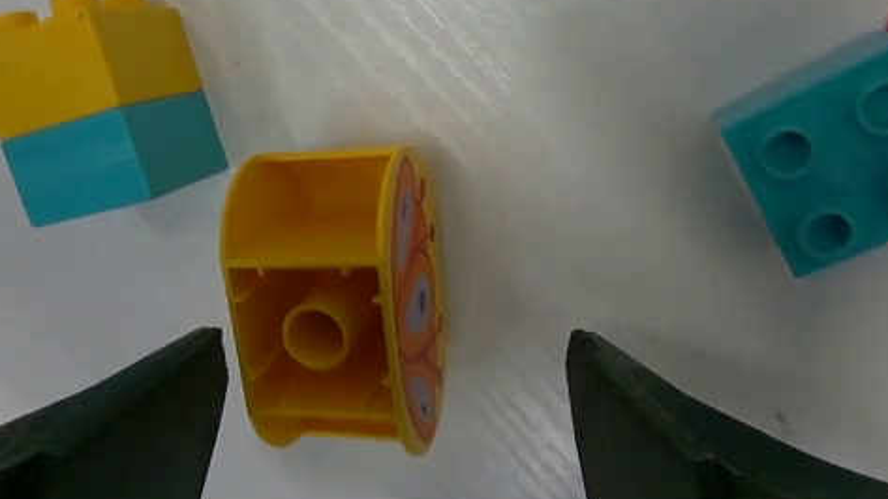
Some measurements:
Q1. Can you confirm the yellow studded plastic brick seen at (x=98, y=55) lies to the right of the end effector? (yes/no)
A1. No.

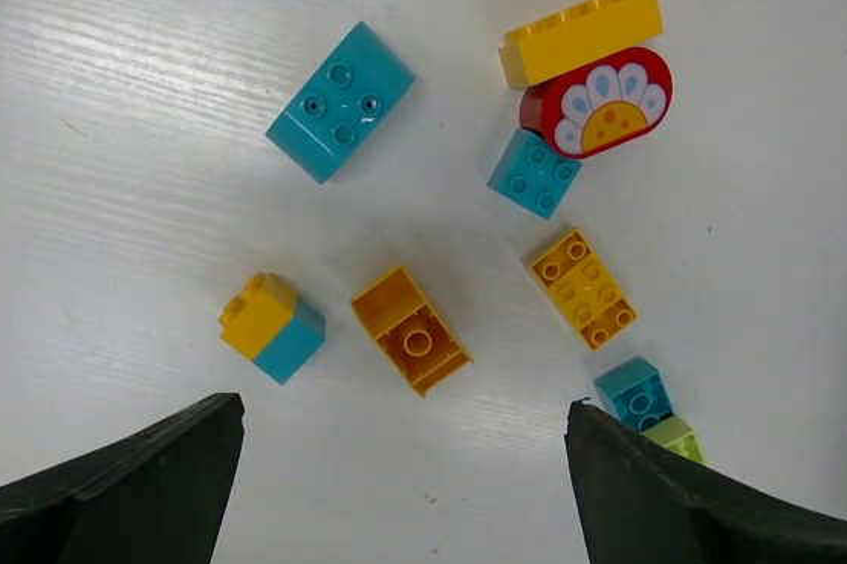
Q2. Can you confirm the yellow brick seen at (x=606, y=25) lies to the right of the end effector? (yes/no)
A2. Yes.

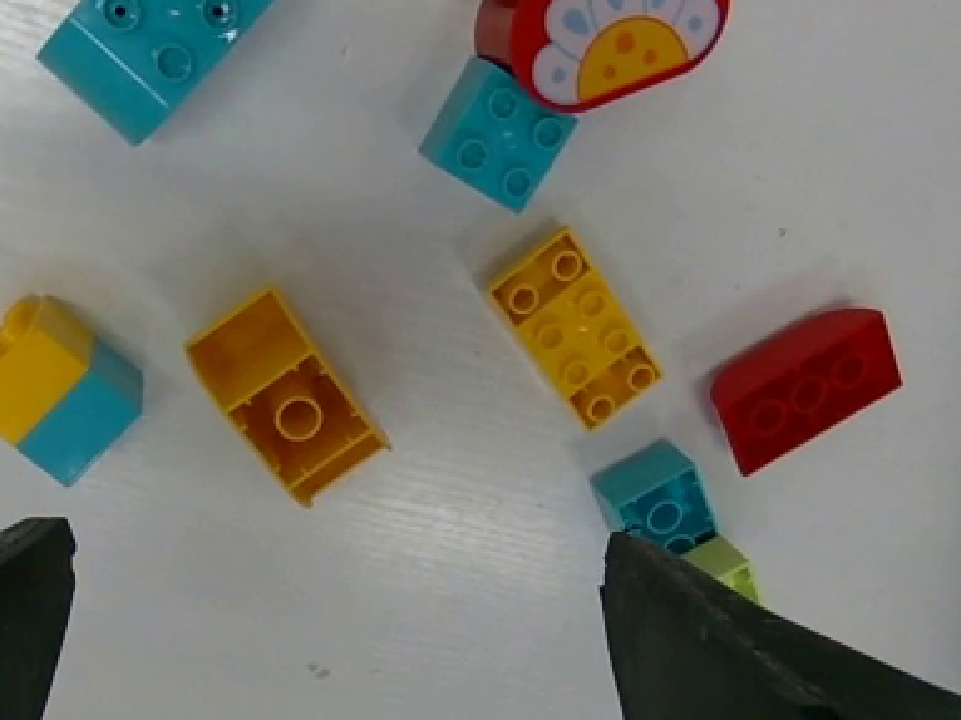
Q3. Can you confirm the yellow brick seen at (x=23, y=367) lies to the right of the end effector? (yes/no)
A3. No.

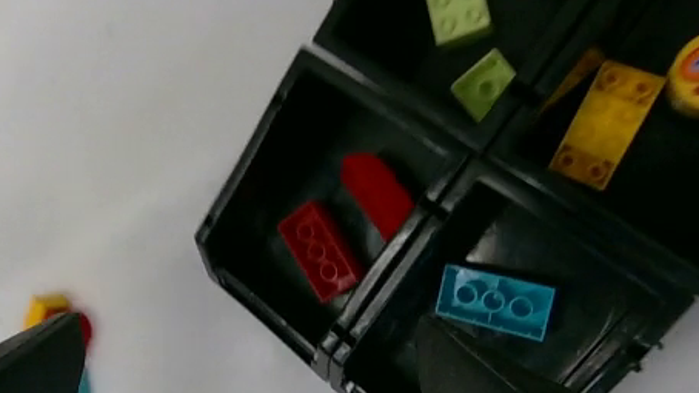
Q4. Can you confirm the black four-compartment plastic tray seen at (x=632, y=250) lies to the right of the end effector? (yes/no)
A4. Yes.

